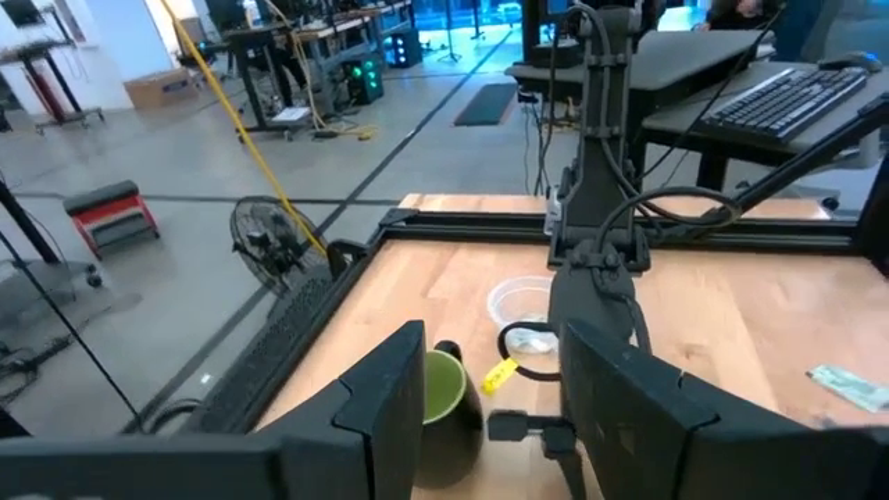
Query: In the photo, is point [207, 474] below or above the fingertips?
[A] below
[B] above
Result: [A]
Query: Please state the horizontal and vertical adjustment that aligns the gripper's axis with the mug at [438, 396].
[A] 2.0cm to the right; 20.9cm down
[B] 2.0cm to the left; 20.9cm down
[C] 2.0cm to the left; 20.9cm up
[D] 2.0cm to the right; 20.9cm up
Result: [B]
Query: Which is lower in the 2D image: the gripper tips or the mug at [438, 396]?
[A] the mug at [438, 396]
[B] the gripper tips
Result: [A]
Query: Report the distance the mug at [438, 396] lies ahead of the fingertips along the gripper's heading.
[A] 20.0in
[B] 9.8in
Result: [B]
